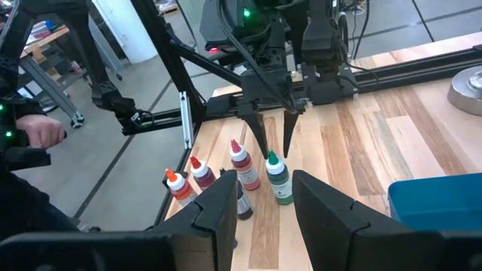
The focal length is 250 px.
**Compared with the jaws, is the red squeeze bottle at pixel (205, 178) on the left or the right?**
Left!

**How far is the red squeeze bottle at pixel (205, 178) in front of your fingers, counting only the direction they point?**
Around 0.280 metres forward.

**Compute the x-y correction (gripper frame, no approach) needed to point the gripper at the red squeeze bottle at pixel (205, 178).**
It's 0.075 metres left and 0.162 metres down in the gripper's frame.

